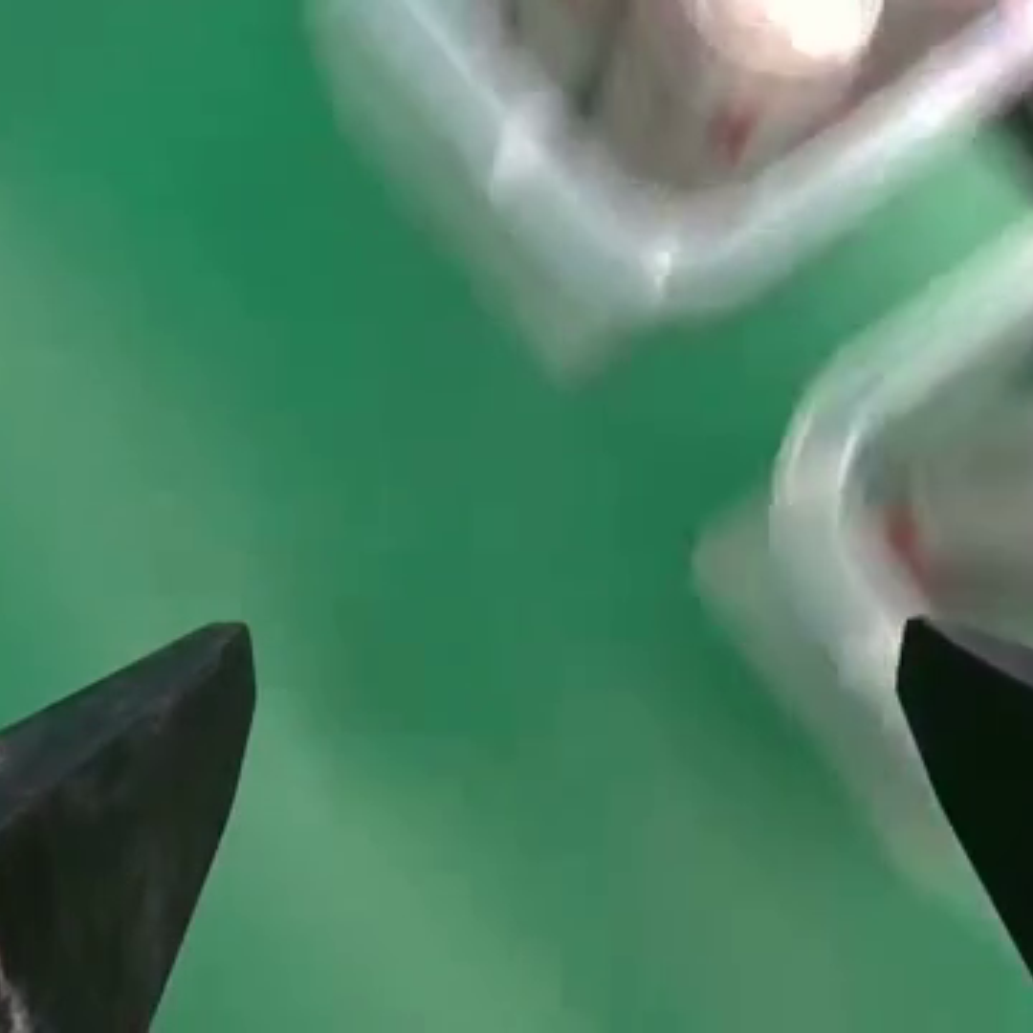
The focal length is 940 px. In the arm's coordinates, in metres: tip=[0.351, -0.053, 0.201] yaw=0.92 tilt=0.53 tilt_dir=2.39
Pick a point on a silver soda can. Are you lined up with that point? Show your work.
Silver soda can: pixel (730, 76)
Going straight down, the gripper lands at: (509, 673)
Offset right in the picture: about 0.050 m
Offset up in the picture: about 0.146 m
Picture right, in the arm's axes = (cos(yaw), sin(yaw)) = (cos(0.92), sin(0.92)) = (0.606, 0.796)
Picture up, in the arm's axes = (-sin(yaw), cos(yaw)) = (-0.796, 0.606)
Move = offset right * picture right + offset up * picture up = 0.050 * (0.606, 0.796) + 0.146 * (-0.796, 0.606) = (-0.086, 0.128) m
Goal = tip + move = (0.351, -0.053) + (-0.086, 0.128) = (0.265, 0.075) m
Length of the move = sqrt((-0.086)^2 + 0.128^2) = 0.154 m
Lined up (within 0.02 m)? 0.154 >= 0.02, so no
